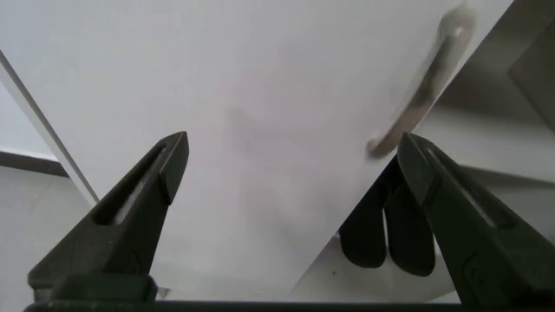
estimated depth of pixel (x=336, y=269): 602 millimetres.
camera range to pixel (x=98, y=262): 66 millimetres.
depth of pixel (x=108, y=257): 67 millimetres.
pixel (x=108, y=257) → pixel (x=425, y=162) length: 105 millimetres.
